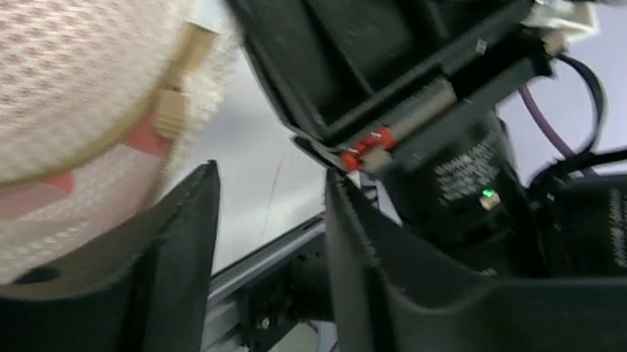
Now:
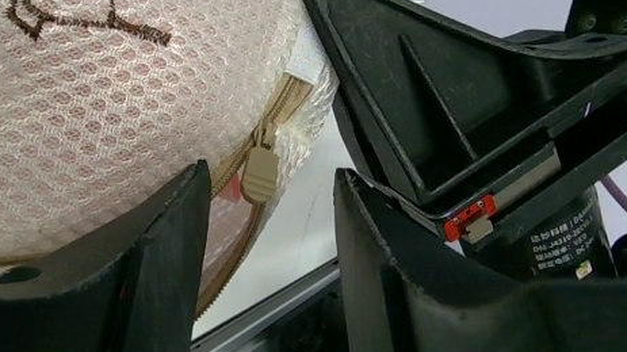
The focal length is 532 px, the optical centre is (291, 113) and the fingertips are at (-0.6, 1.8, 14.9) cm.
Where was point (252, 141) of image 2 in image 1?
[161, 85]
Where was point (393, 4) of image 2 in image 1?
out of view
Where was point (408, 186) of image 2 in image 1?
[310, 123]
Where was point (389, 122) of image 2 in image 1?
[289, 65]
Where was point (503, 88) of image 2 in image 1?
[404, 30]
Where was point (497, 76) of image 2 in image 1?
[397, 19]
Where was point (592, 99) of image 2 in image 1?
[484, 36]
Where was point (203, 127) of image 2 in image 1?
[109, 70]
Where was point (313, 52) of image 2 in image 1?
[215, 2]
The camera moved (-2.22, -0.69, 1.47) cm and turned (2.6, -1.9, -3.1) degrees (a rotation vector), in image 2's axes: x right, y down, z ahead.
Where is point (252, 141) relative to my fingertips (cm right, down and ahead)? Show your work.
Match in image 1: (161, 85)
Lens distortion: small
Without the rotation = (161, 85) rotated by (-2.6, 1.9, 3.1) degrees = (181, 103)
Disparity in x = 181 - 252 = -71 px
Pixels from centre = 181 - 291 = -110 px
Depth = (focal length × move right - pixels from centre × move ahead) / disparity = (532 × (-2.22) - (-110) × 1.47) / (-71) = (-1181.04 - (-161.7)) / (-71) = -1019.34 / (-71) = 14.4 cm
Right of the camera = (x - centre x) × depth / focal length = (252 - 291) × 14.4 / 532 = -1.1 cm
Down from the camera = (y - centre y) × depth / focal length = (141 - 113) × 14.4 / 532 = 0.8 cm
From the fingertips = (right, down, depth) - fingertips = (-1.1, 0.8, 14.4) - (-0.6, 1.8, 14.9) = (-0.5, -1.0, -0.5) cm
Between the fingers? maybe
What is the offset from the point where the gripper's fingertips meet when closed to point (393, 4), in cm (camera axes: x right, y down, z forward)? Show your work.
Match in image 1: out of view, so can't triangulate
Depth by eye ≈ 16.5 cm
Right of the camera = (x - centre x) × depth / focal length = (393 - 291) × 16.5 / 532 = 3.2 cm
Down from the camera = (y - centre y) × depth / focal length = (4 - 113) × 16.5 / 532 = -3.4 cm
From the fingertips = (right, down, depth) - fingertips = (3.2, -3.4, 16.5) - (-0.6, 1.8, 14.9) = (3.8, -5.2, 1.6) cm
Between the fingers? no
